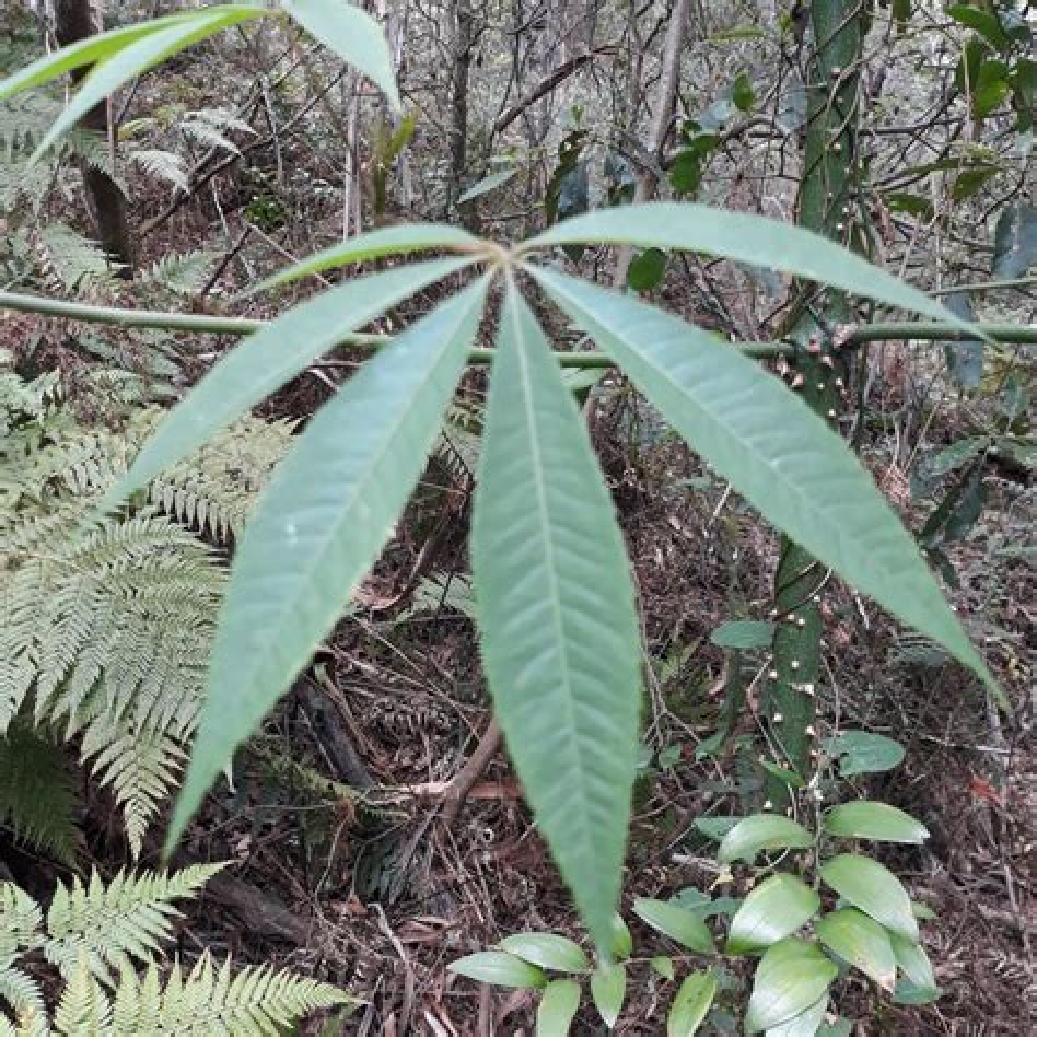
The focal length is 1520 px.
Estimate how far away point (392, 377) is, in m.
0.318
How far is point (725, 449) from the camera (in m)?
0.313
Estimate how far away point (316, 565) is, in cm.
29.6
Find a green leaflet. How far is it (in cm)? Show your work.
Pixel: (558, 618)
Edge pixels: (513, 289), (604, 946)
Apparent span = sqrt((604 - 513)**2 + (946 - 289)**2) = 663 px
Physical span ~ 13.0 cm
Depth = focal length * physical span / apparent span = 1520 * 13.0 / 663 = 29.8 cm
